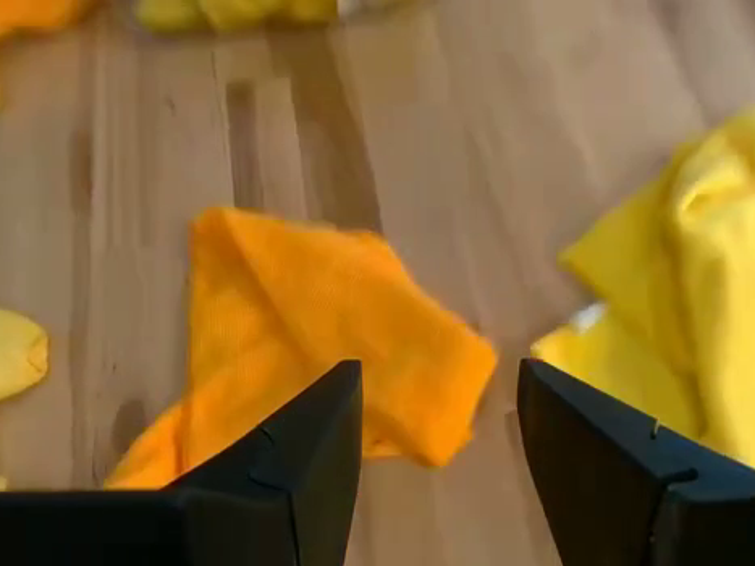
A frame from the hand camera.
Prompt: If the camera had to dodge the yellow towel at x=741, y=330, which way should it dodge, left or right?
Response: Left.

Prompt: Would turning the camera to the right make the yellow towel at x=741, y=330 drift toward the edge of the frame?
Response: No.

